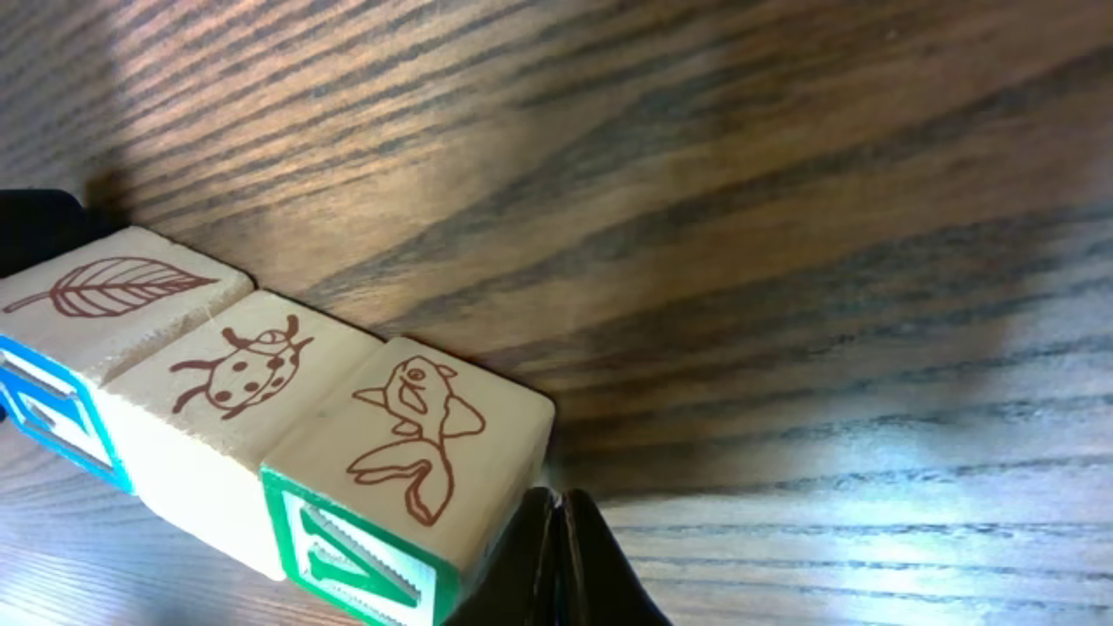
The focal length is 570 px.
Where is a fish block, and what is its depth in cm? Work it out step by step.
Pixel: (400, 475)
Edge pixels: (309, 419), (496, 537)
Apparent size = √((496 - 309)² + (537 - 419)²) = 221 px
Physical size ≈ 3.1 cm
Distance = focal length · physical size / apparent size = 570 · 3.1 / 221 = 8.0 cm
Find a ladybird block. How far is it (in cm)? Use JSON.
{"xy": [206, 402], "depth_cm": 8.1}
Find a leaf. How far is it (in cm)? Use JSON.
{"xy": [113, 286], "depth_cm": 9.4}
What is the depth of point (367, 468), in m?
0.074
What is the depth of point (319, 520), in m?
0.073
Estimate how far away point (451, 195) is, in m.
0.078
